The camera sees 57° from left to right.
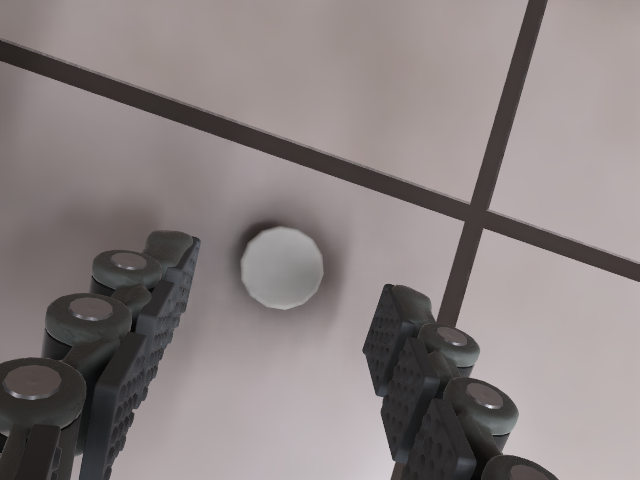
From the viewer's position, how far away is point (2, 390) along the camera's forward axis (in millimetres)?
82

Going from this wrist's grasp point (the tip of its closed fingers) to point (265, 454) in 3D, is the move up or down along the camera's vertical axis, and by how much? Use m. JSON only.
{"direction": "down", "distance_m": 0.051}

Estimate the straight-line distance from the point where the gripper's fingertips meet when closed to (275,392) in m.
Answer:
0.062

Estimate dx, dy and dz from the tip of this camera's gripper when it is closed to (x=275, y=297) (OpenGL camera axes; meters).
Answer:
(-0.005, 0.003, -0.044)

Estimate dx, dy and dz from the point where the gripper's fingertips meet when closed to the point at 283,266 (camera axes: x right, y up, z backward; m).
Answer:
(-0.003, 0.013, -0.046)

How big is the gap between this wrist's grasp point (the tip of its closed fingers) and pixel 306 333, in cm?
5.8

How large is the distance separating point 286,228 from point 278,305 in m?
0.025

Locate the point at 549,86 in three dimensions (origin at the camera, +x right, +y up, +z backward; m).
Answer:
(0.088, 0.059, -0.226)

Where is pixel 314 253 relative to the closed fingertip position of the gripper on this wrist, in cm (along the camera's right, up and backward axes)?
(0.7, 1.7, -4.7)

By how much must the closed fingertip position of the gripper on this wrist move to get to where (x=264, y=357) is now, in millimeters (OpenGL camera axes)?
(-10, -18, -54)

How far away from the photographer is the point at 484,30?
223 millimetres

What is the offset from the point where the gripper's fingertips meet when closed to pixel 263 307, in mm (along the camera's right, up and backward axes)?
(-10, -1, -56)

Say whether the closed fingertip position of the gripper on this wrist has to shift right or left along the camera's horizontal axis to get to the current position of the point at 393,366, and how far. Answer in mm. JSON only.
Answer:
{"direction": "right", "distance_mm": 27}

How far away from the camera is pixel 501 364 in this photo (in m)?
0.214

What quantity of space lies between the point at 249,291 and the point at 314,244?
0.026 meters

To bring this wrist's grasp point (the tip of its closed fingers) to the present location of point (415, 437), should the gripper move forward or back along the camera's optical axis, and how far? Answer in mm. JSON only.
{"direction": "back", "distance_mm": 32}

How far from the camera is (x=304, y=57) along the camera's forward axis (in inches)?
8.36

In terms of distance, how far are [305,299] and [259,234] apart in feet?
0.086

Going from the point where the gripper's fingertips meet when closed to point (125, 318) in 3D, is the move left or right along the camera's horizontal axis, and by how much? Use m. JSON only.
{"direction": "left", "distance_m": 0.027}

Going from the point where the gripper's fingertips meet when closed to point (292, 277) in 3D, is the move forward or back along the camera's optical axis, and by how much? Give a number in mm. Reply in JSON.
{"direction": "forward", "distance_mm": 46}
